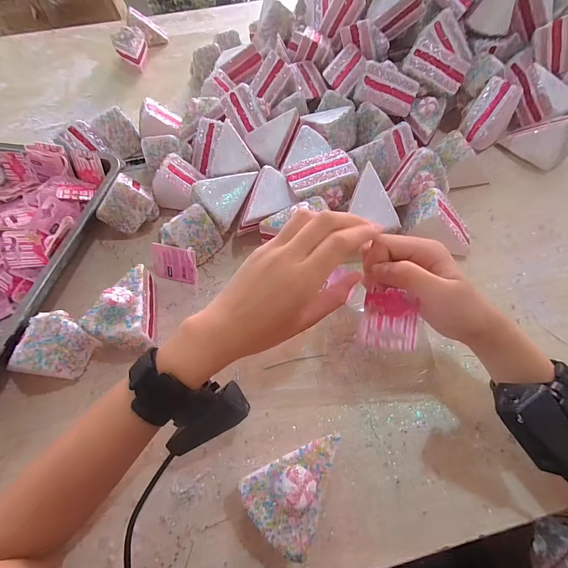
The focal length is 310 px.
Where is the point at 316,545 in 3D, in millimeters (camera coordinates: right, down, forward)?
(27, 217, 255)

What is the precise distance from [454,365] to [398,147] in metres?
0.301

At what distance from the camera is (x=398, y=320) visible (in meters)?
0.250

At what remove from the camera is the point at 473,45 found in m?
0.487

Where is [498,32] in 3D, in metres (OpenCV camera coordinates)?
(0.336, -0.393, 0.481)

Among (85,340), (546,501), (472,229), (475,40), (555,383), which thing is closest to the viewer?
(555,383)

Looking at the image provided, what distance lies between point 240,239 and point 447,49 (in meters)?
0.452

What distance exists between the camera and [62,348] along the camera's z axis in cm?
30.8

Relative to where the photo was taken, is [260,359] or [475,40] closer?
[260,359]

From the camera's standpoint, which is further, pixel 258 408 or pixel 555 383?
pixel 258 408

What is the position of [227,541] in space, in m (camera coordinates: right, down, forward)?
(-0.047, 0.216, 0.259)

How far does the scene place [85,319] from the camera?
0.310 meters

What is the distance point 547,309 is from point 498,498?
0.211 meters

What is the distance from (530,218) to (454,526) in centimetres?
38.6

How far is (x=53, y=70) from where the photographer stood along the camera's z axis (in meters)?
0.683

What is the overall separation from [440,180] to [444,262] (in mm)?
206

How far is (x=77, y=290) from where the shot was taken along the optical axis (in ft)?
1.274

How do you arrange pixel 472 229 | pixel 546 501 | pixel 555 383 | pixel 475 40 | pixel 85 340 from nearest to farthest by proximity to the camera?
1. pixel 555 383
2. pixel 546 501
3. pixel 85 340
4. pixel 472 229
5. pixel 475 40

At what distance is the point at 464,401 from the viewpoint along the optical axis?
0.306 meters

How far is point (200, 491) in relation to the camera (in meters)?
0.276

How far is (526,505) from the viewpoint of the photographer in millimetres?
260

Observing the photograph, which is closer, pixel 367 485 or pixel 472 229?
pixel 367 485

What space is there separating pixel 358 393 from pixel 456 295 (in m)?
0.142
